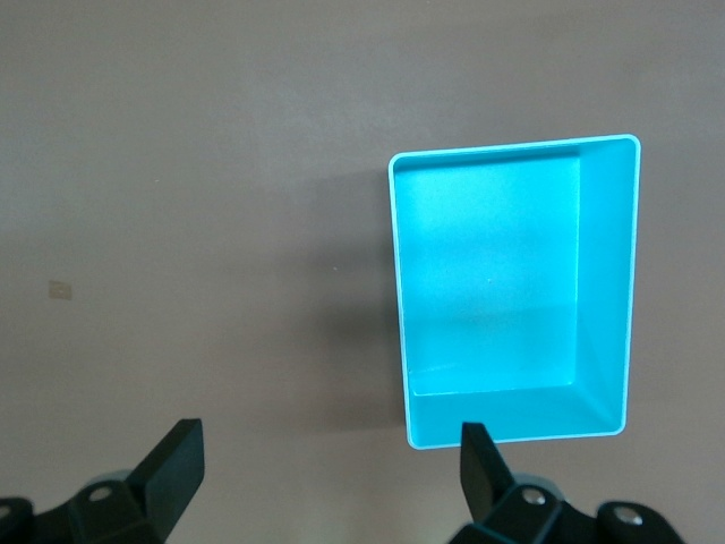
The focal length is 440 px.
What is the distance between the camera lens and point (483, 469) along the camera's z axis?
4.68 inches

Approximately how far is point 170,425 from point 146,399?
0.05m

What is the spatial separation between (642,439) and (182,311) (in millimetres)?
636

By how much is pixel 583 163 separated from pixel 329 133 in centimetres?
29.8

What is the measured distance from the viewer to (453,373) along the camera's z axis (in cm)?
57.2

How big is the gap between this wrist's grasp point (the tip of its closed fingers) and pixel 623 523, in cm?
9.7

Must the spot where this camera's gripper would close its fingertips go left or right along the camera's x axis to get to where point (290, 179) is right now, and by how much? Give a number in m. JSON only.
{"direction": "left", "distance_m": 0.078}

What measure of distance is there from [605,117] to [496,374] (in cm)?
33.7

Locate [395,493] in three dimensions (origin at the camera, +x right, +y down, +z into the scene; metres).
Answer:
(0.043, 0.309, 0.613)

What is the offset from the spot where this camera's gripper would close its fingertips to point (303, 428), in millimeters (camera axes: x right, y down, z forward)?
(-74, 151, 430)

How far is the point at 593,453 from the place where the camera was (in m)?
0.60

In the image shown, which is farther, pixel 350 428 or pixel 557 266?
pixel 350 428

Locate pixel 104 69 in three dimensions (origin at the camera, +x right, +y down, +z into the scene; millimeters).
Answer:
(-300, -235, 500)

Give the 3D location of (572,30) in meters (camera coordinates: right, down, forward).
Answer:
(0.232, -0.272, 0.485)

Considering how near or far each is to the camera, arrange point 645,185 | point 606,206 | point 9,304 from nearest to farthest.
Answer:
point 606,206 → point 645,185 → point 9,304

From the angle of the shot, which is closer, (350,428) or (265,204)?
(265,204)

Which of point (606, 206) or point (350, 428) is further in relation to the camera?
point (350, 428)

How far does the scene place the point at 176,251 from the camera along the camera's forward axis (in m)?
0.54

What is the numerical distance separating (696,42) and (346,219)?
439 mm

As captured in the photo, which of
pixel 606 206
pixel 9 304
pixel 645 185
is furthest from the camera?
pixel 9 304

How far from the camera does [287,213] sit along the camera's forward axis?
0.53 metres

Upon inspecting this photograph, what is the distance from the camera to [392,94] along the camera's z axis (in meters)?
0.50

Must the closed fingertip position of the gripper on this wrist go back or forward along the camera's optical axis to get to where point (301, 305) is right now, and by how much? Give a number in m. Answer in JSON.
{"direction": "forward", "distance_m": 0.392}

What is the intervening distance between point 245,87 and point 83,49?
7.42 inches

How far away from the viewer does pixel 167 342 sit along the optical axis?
569mm

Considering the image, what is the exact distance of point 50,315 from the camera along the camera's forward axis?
22.20 inches

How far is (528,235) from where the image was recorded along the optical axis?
0.53 metres
